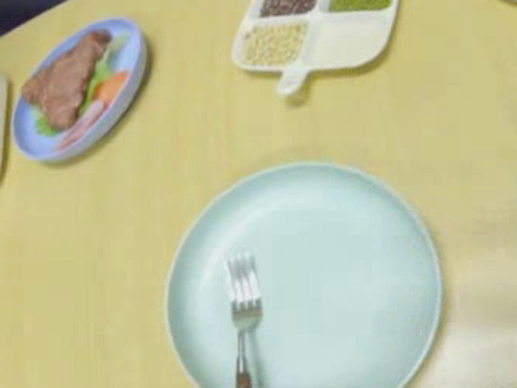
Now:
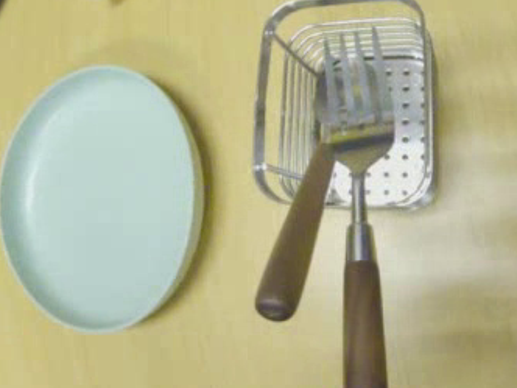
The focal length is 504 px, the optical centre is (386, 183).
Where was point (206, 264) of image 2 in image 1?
[444, 349]
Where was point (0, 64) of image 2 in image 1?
[146, 154]
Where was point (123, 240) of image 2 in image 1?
[342, 333]
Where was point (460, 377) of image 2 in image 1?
out of view
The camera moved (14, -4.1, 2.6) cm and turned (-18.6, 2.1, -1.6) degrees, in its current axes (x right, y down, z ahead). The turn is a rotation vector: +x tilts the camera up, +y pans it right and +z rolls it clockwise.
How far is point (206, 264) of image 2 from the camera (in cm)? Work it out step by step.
Match in image 1: (444, 349)
Lens distortion: too large to triangulate
Estimated depth ≈ 30.8 cm
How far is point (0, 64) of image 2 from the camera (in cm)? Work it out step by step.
Match in image 1: (146, 154)
Lens distortion: too large to triangulate
Estimated depth ≈ 37.4 cm
